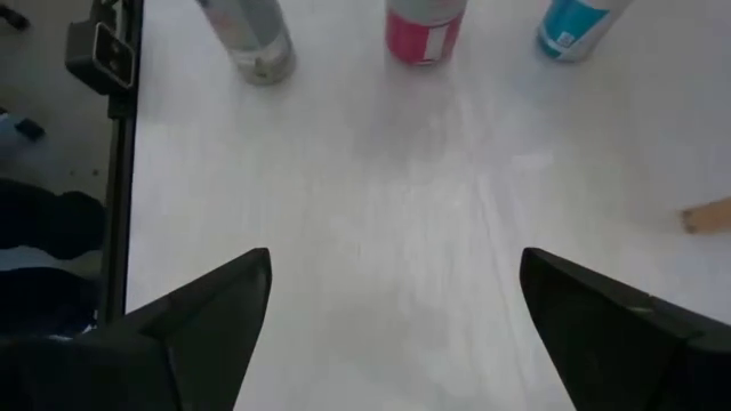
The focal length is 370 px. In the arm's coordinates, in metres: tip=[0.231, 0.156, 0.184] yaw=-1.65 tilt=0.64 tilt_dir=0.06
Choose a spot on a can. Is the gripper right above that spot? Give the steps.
Can: pixel (423, 21)
Going straight down, the gripper lands at: (403, 293)
Offset right in the image ≈ 0.021 m
Offset up in the image ≈ 0.202 m
Image right, in the arm's axes = (cos(yaw), sin(yaw)) = (cos(-1.65), sin(-1.65)) = (-0.079, -0.997)
Image up, in the arm's axes = (-sin(yaw), cos(yaw)) = (0.997, -0.079)
Move = offset right × image right + offset up × image up = 0.021 × (-0.079, -0.997) + 0.202 × (0.997, -0.079) = (0.200, -0.037) m
Target = tip + move = (0.231, 0.156) + (0.200, -0.037) = (0.431, 0.119) m
Distance to move = √(0.200² + (-0.037)²) = 0.203 m
Lined up (within 0.02 m)? 0.203 ≥ 0.02, so no
